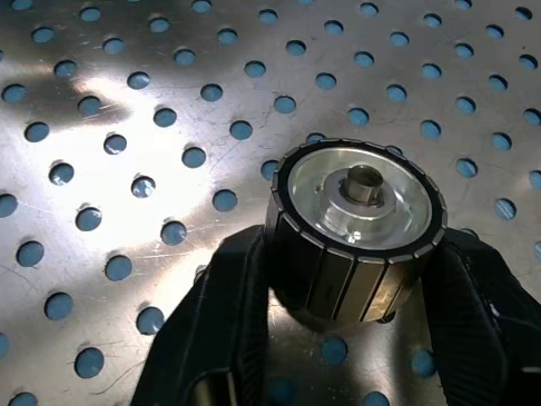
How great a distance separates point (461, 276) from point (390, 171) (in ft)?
0.089

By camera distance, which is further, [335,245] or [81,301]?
[81,301]

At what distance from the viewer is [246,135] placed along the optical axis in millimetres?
120

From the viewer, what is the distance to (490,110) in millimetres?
127

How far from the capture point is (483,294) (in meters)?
0.069

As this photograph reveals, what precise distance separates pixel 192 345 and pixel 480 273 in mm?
49

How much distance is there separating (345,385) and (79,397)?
0.183ft

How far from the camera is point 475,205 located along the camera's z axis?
11.5 cm

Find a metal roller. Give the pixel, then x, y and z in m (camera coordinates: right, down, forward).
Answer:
(353, 228), at (0.016, 0.005, 0.082)

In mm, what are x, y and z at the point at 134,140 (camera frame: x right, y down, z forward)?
(-36, -16, 116)

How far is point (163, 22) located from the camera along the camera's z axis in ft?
0.436

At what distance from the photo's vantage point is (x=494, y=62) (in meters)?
0.134

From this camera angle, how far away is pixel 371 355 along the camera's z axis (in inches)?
3.85

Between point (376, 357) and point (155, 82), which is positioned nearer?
point (376, 357)

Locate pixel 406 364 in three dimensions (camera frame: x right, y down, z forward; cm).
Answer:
(3.1, 3.6, 9.8)

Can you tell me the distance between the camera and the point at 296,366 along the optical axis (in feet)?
0.318

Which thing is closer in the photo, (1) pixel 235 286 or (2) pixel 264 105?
(1) pixel 235 286

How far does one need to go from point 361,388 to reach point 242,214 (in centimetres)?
4.9
